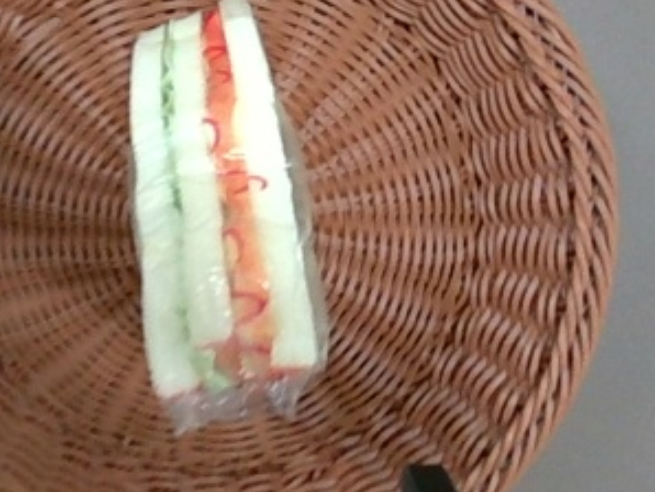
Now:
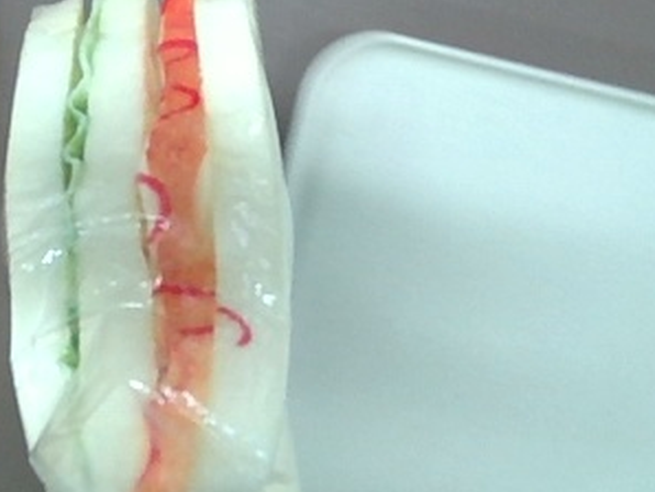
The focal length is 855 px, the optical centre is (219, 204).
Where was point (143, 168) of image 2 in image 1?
out of view
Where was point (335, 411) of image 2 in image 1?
out of view
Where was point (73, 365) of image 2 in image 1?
out of view
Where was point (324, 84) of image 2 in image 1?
out of view
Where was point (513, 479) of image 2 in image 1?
out of view
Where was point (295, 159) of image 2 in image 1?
out of view
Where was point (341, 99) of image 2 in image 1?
out of view
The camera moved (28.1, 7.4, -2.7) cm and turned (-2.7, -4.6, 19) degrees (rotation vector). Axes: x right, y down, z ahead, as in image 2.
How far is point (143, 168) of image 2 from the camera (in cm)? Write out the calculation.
In image 1: out of view, so can't triangulate
Depth ≈ 14.8 cm
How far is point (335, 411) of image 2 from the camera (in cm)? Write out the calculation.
In image 1: out of view, so can't triangulate
Depth ≈ 41.6 cm
